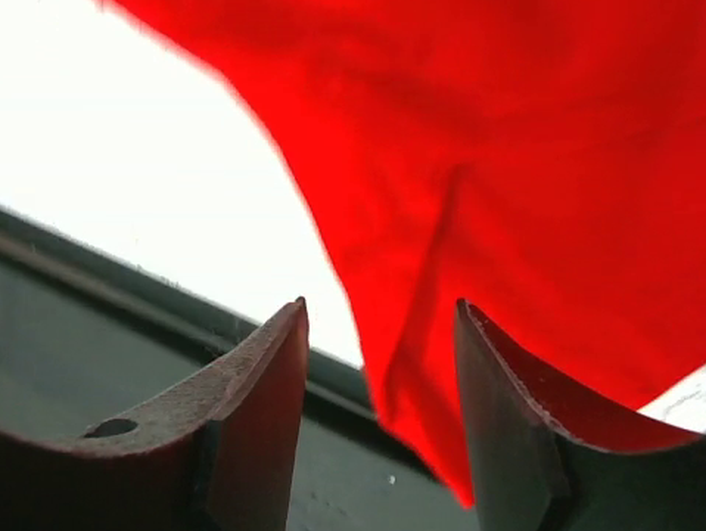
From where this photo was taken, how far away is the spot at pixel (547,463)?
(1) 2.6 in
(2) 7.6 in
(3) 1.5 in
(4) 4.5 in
1
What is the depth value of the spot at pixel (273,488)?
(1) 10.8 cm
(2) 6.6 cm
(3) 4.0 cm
1
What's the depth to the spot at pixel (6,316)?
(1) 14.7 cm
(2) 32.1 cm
2
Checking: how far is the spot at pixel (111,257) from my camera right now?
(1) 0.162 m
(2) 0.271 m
2
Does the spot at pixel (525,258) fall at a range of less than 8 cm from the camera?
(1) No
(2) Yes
1
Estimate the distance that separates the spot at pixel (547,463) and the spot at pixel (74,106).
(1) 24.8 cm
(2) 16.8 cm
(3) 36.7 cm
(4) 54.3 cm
1
